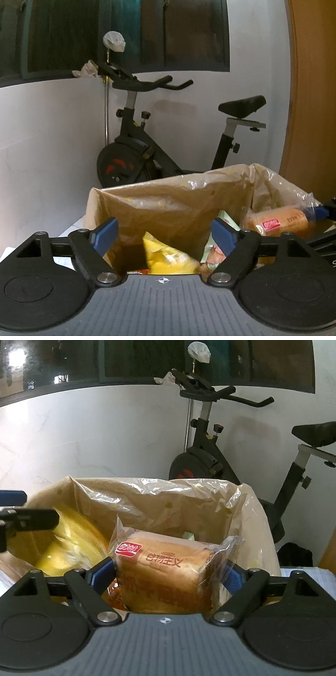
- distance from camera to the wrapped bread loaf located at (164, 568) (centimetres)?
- Roughly 10.4 centimetres.
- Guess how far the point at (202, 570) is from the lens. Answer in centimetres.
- Looks like 9.7 centimetres.
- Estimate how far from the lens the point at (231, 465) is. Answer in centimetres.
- I'd estimate 125.1 centimetres.
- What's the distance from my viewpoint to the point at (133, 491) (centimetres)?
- Around 27.8 centimetres.
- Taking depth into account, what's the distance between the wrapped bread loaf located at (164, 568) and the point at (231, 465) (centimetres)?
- My estimate is 126.3 centimetres.
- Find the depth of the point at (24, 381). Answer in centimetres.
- I'd say 73.9 centimetres.
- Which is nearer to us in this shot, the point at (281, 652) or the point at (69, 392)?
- The point at (281, 652) is closer to the camera.
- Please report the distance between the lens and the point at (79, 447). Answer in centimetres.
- Approximately 100.5 centimetres.
